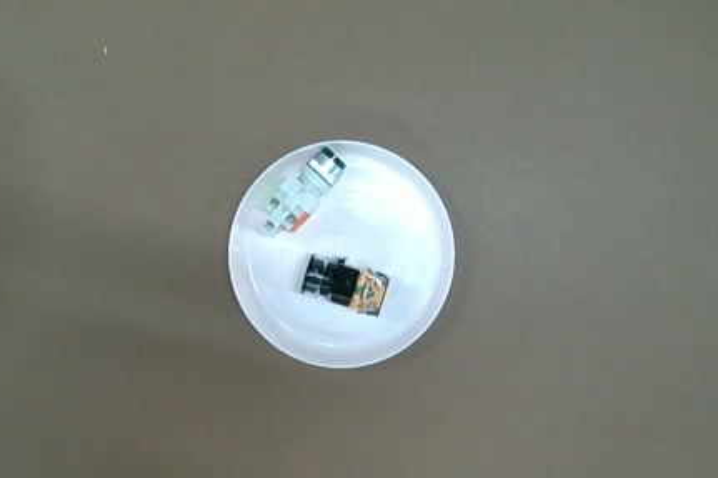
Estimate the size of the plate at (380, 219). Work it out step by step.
Physical size ~ 18.4 cm
Edges: (341, 140), (341, 367)
Size in the image = 367 - 140 = 227 px
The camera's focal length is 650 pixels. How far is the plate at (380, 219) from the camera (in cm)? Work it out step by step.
Distance from the camera = focal length * physical size / size in the image = 650 * 18.4 / 227 = 52.7 cm
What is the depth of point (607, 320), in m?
0.530
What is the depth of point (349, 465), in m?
0.569
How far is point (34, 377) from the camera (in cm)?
57.8
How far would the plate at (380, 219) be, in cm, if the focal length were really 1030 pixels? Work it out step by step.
Distance from the camera = focal length * physical size / size in the image = 1030 * 18.4 / 227 = 83.5 cm
